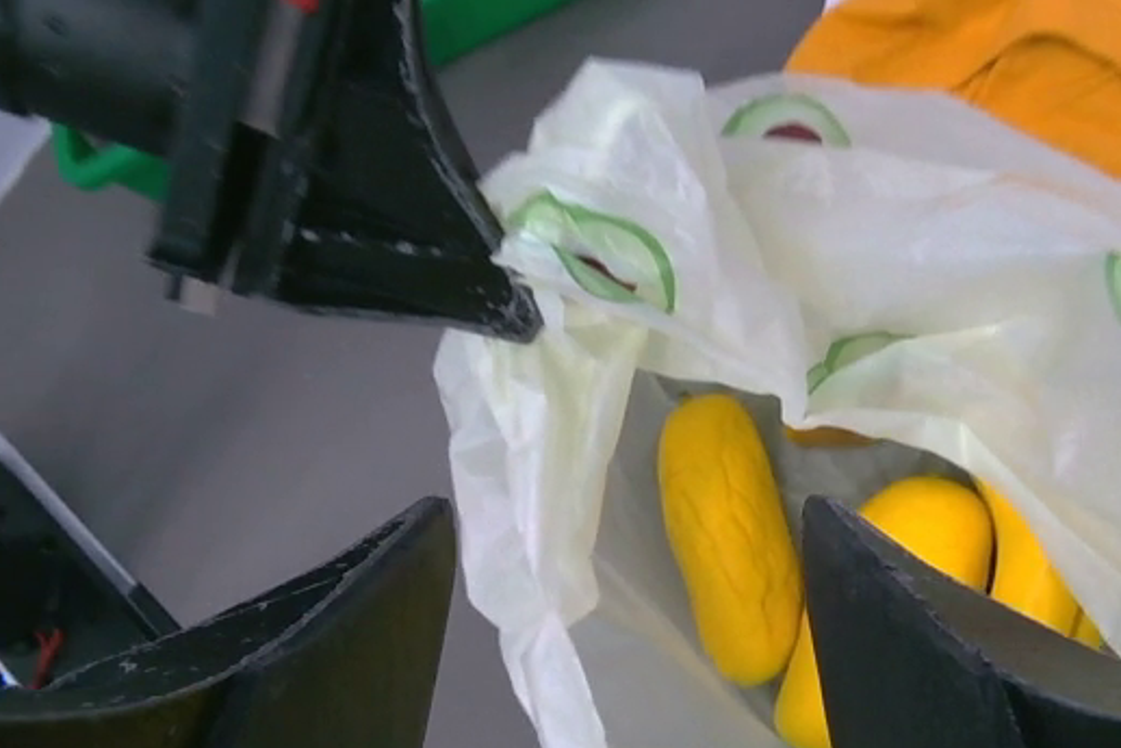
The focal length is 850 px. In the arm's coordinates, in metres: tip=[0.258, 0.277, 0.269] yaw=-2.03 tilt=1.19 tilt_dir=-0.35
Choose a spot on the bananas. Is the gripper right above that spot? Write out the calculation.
Bananas: at (727, 534)
Spot straight below the gripper: (763, 601)
Error right in the image ~ -0.013 m
Error up in the image ~ 0.026 m
Image right, in the arm's axes = (cos(yaw), sin(yaw)) = (cos(-2.03), sin(-2.03)) = (-0.443, -0.896)
Image up, in the arm's axes = (-sin(yaw), cos(yaw)) = (0.896, -0.443)
Move = error right * image right + error up * image up = -0.013 * (-0.443, -0.896) + 0.026 * (0.896, -0.443) = (0.029, 0.000) m
New position = tip + move = (0.258, 0.277) + (0.029, 0.000) = (0.287, 0.277) m
Distance to move = sqrt(0.029**2 + 0.000**2) = 0.029 m
Lined up (within 0.02 m)? 0.029 >= 0.02, so no
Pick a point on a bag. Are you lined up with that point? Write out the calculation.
Bag: at (996, 352)
Spot straight below the gripper: (763, 601)
Error right in the image ~ 0.076 m
Error up in the image ~ 0.051 m
Image right, in the arm's axes = (cos(yaw), sin(yaw)) = (cos(-2.03), sin(-2.03)) = (-0.443, -0.896)
Image up, in the arm's axes = (-sin(yaw), cos(yaw)) = (0.896, -0.443)
Move = error right * image right + error up * image up = 0.076 * (-0.443, -0.896) + 0.051 * (0.896, -0.443) = (0.012, -0.091) m
New position = tip + move = (0.258, 0.277) + (0.012, -0.091) = (0.270, 0.186) m
Distance to move = sqrt(0.012**2 + (-0.091)**2) = 0.092 m
Lined up (within 0.02 m)? 0.092 >= 0.02, so no
